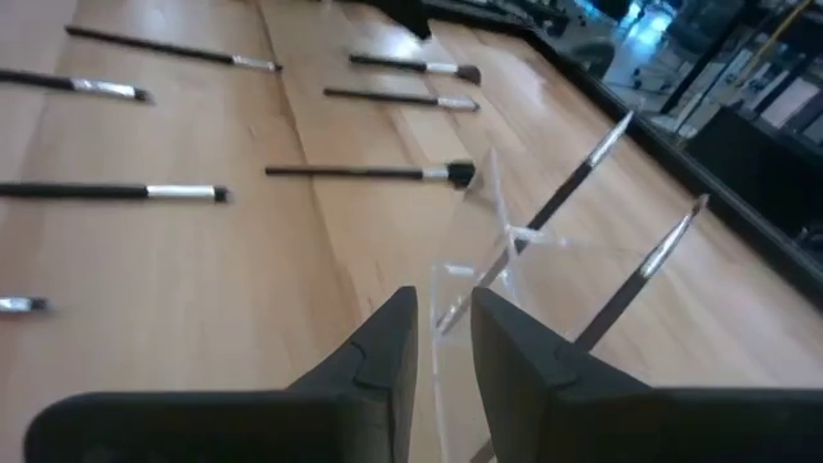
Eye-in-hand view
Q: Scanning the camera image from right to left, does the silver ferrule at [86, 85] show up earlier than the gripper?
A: no
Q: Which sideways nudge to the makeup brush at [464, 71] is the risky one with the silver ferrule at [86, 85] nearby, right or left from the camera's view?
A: left
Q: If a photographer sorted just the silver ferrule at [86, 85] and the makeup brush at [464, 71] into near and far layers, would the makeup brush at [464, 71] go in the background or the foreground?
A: the background
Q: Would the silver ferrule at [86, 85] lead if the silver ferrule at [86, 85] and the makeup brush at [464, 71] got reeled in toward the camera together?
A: yes
